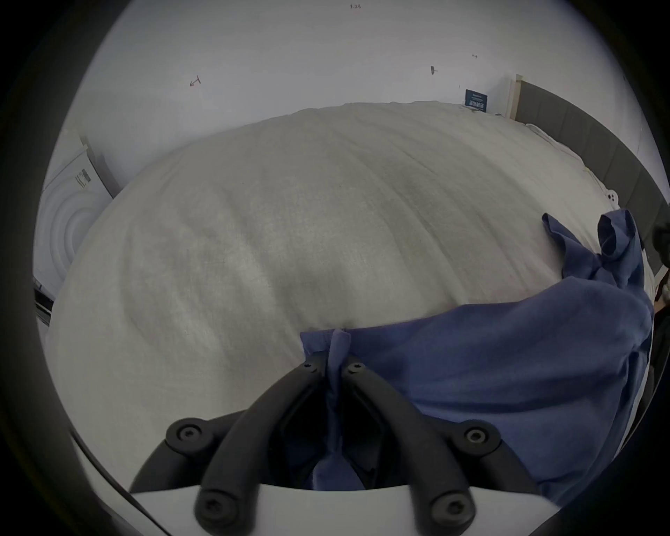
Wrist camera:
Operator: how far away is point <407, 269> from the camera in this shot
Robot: Somewhere near 12.3 centimeters.
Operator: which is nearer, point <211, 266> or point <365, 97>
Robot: Point <211, 266> is closer.
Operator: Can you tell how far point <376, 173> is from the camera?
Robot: The depth is 19.4 centimeters.
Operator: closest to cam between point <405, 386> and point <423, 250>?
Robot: The nearer one is point <405, 386>.
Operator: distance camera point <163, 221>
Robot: Estimated at 19.0 centimeters.
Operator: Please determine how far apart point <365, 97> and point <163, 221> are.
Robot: Around 84.4 centimeters.
